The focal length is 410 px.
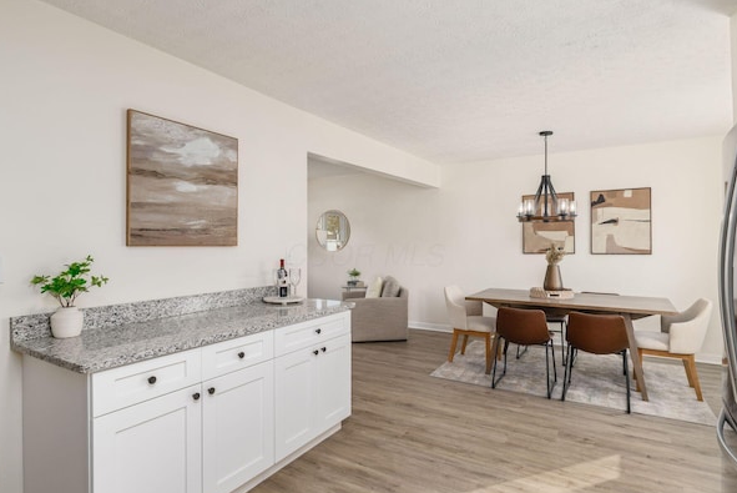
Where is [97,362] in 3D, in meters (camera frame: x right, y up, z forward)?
(-0.99, -0.42, 1.49)

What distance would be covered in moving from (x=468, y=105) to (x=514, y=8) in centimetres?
141

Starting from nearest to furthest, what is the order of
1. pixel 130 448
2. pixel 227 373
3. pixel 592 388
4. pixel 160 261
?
pixel 130 448, pixel 227 373, pixel 160 261, pixel 592 388

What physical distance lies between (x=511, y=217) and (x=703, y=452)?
3511 mm

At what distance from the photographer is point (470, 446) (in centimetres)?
268

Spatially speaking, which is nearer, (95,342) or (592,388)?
(95,342)

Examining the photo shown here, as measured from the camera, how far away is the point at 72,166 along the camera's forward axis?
6.68 ft

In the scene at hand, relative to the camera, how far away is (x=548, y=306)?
12.9 ft

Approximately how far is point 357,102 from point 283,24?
1232 millimetres

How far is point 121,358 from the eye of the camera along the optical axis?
155 centimetres

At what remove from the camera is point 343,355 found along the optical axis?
2.89 metres

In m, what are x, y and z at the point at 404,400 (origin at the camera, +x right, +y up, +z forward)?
(0.30, -1.29, 3.45)

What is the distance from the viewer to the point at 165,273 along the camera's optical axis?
2.45 m

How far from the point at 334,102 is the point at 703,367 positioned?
4.67 metres

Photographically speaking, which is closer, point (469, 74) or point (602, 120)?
point (469, 74)

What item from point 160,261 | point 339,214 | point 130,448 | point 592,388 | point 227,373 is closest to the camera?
point 130,448

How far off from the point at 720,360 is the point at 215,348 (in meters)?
5.26

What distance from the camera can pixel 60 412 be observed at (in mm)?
1619

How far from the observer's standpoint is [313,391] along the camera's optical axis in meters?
2.59

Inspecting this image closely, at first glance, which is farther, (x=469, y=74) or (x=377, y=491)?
(x=469, y=74)

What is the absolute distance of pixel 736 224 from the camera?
127 cm

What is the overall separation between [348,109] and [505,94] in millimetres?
1267

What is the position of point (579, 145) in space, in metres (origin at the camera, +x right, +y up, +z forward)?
(2.50, 1.20, 4.93)
